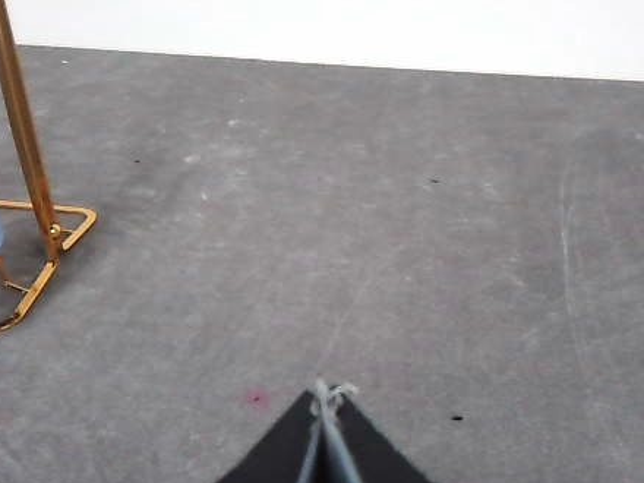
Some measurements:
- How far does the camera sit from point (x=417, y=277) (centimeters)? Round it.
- It's 38cm away.
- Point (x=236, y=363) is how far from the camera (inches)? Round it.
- It's 12in away.
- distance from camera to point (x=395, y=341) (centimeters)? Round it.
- Depth: 33cm.
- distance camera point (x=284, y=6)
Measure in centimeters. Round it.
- Around 72cm.
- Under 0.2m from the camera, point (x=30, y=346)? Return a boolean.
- false
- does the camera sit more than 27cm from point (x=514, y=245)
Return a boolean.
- true
